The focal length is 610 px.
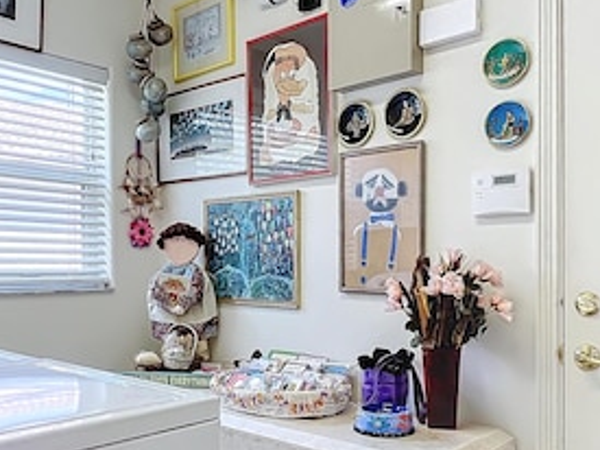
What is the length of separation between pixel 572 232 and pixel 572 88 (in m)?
0.39

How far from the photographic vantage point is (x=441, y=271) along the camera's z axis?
1.74 metres

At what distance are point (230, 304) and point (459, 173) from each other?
1145mm

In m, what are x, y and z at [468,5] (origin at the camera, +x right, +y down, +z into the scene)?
(0.50, -0.64, 1.84)

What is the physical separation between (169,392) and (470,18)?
4.67ft

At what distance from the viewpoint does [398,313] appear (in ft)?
6.60

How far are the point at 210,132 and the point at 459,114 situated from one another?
1.14m

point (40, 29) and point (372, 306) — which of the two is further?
point (40, 29)

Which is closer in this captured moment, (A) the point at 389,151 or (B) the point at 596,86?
(B) the point at 596,86

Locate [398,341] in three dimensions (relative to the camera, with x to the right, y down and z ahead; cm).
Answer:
(33, 40, 202)

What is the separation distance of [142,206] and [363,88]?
1197mm

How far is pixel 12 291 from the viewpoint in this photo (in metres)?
2.34

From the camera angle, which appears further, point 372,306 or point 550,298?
point 372,306

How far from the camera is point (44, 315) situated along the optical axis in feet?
7.93

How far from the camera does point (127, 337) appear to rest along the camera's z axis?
2683 millimetres

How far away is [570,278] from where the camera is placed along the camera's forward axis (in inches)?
65.9

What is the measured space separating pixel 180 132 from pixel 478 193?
1.46 metres

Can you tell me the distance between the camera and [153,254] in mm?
2821

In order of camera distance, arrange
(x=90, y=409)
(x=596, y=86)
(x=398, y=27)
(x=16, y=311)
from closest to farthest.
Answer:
(x=90, y=409)
(x=596, y=86)
(x=398, y=27)
(x=16, y=311)

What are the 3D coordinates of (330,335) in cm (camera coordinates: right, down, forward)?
(11, 41, 220)

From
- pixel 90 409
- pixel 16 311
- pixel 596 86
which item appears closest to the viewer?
pixel 90 409

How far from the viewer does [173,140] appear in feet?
9.17

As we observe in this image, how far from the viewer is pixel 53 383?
1086 millimetres
